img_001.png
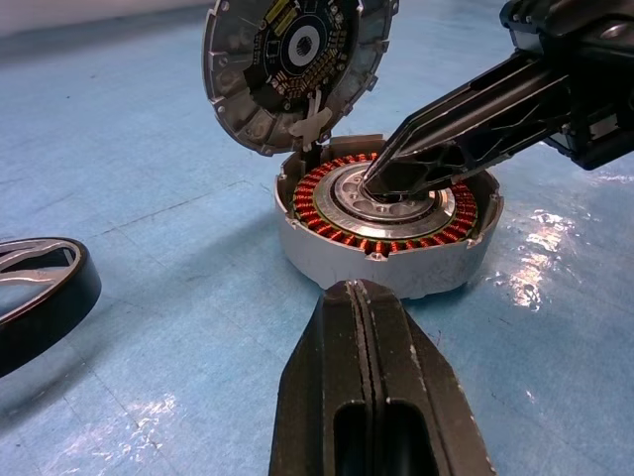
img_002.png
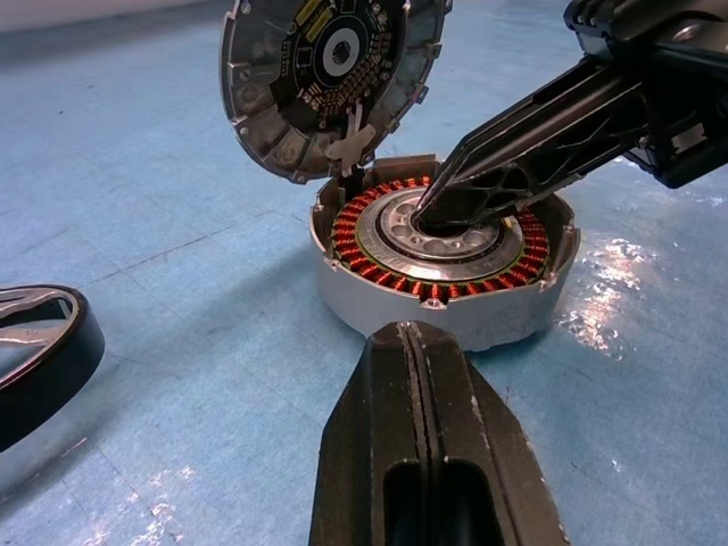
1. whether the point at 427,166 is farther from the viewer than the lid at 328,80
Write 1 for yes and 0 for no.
1
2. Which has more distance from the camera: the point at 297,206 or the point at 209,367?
the point at 297,206
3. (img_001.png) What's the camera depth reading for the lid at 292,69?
around 16.0 cm
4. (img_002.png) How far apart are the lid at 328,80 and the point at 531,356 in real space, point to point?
around 12.0 cm
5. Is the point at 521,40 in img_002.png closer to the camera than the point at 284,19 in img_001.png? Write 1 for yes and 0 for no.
0
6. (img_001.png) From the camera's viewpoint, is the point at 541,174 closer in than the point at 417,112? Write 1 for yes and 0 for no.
0
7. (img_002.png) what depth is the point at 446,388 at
around 7.2 cm
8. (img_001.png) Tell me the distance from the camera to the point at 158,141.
around 26.4 cm
